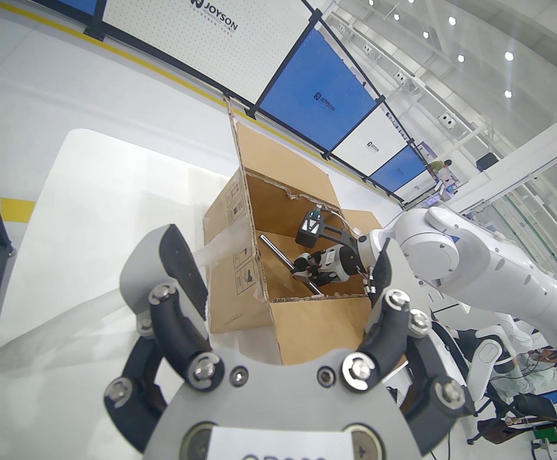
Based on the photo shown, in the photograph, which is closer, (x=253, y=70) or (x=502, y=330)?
(x=502, y=330)

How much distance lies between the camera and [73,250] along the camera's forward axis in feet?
0.907

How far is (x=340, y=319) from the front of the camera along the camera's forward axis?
30.5cm

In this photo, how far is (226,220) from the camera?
0.354 m

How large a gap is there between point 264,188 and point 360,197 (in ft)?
10.889

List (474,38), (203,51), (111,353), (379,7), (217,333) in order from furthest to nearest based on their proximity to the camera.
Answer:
(379,7) > (474,38) > (203,51) > (217,333) > (111,353)

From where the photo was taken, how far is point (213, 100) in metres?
2.014

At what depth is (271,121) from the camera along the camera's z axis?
2585 millimetres

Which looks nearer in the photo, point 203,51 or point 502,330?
point 502,330

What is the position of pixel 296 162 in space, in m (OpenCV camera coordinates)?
(0.033, -0.159, 0.487)

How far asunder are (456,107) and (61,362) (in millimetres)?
7239

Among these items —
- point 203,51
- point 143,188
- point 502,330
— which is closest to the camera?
point 143,188

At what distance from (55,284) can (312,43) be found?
2.614m

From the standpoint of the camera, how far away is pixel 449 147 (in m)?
4.871

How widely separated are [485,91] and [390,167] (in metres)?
3.433

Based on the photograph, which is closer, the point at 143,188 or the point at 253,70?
the point at 143,188

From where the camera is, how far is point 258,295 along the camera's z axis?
0.823 feet

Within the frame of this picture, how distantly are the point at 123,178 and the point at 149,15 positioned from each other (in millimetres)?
2014

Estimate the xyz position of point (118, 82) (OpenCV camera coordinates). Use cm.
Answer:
(-111.4, -99.9, 131.5)

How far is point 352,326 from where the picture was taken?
0.315 meters

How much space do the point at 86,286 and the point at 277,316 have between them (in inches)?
10.33

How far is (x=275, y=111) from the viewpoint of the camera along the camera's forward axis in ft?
8.058

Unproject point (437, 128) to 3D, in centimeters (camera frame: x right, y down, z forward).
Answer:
(380.0, -250.4, 492.4)
